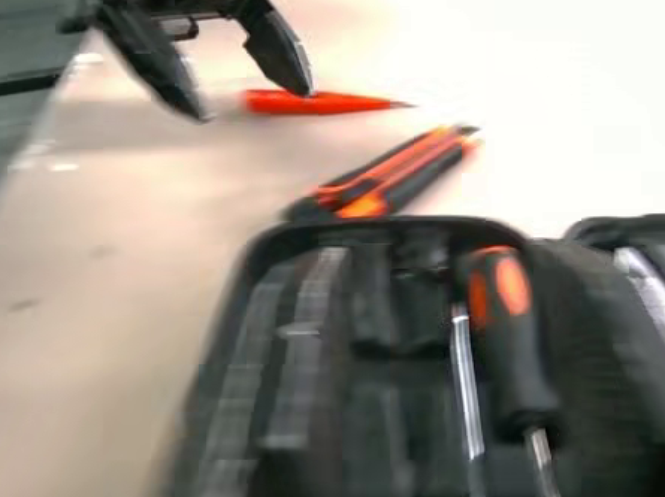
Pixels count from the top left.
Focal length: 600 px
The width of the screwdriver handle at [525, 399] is 2.2 cm.
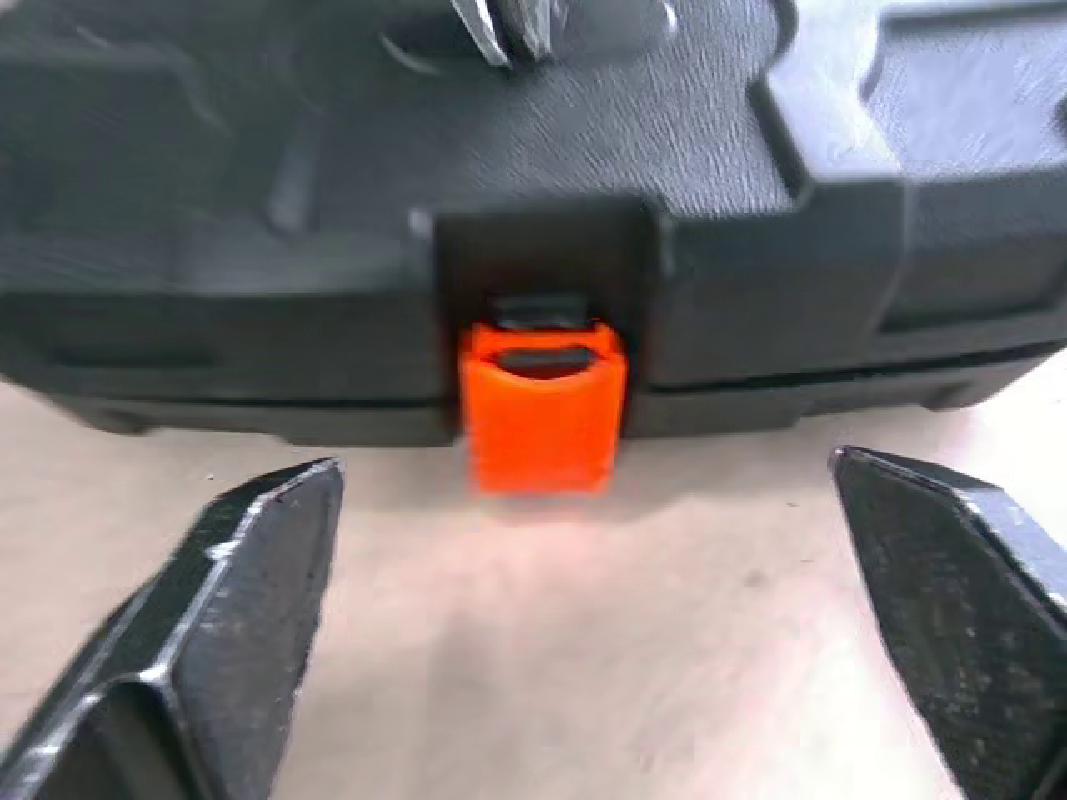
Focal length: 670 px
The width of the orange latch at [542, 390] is 2.8 cm.
